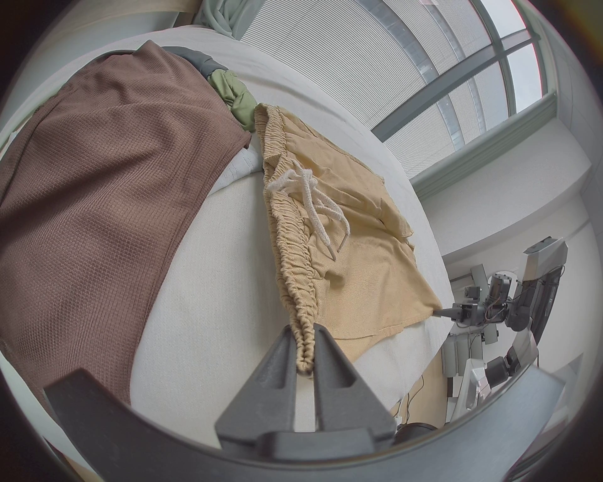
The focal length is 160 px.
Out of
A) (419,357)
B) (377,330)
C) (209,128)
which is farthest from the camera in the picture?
(419,357)

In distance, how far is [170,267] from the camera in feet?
0.340

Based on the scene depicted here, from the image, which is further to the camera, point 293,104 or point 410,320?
point 293,104

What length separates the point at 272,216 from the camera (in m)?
0.126

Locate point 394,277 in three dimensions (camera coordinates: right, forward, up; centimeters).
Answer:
(17.9, 28.2, -6.9)

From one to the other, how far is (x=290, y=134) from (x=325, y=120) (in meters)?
0.371

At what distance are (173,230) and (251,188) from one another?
104 mm

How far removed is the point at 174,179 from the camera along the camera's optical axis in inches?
4.17

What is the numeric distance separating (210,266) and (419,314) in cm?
39.8

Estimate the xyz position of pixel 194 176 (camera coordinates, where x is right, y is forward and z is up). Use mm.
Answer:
(-91, 119, 56)

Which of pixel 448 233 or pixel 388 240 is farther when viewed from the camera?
pixel 448 233

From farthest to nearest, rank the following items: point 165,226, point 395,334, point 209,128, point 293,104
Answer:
point 293,104 → point 395,334 → point 209,128 → point 165,226

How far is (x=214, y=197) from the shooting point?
0.150 m

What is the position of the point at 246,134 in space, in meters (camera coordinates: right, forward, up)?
(-0.069, 0.178, 0.136)

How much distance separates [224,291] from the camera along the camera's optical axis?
12.3 cm

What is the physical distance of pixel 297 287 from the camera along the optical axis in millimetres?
95

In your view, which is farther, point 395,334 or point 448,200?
point 448,200

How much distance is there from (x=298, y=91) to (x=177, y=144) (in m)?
0.553

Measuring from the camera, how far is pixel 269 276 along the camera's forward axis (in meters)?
0.154

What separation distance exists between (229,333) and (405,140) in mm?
1812

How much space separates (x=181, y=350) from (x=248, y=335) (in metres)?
0.054

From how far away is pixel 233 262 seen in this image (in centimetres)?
13.8

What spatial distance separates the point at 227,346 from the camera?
106mm
